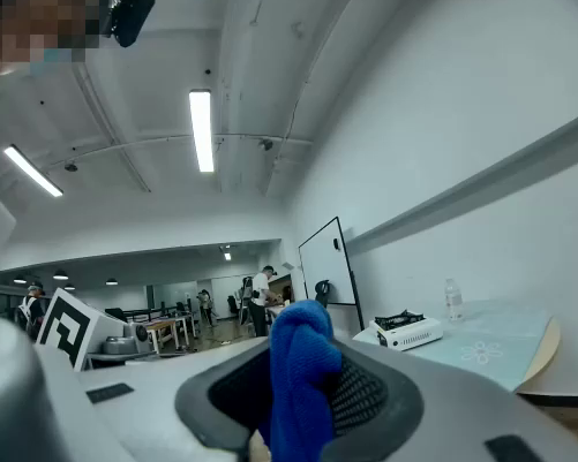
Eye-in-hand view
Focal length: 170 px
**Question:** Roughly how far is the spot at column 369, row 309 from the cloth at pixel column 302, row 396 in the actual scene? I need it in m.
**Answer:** 1.996 meters

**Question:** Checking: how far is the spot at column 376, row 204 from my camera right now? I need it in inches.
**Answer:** 55.1 inches

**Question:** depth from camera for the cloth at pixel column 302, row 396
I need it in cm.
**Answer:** 6.4 centimeters

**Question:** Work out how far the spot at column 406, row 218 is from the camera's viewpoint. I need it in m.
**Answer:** 1.253 meters

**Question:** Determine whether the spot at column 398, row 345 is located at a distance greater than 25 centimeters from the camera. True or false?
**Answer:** true

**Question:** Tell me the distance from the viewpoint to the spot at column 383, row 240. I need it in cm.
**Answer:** 150.3 centimeters

